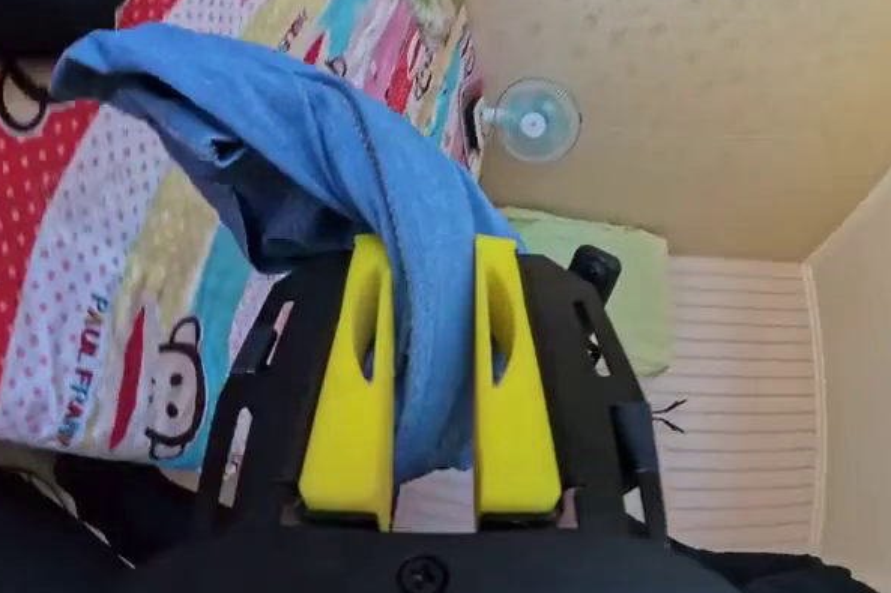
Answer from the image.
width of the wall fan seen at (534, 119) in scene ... 33 cm
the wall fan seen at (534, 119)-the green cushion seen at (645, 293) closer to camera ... The wall fan
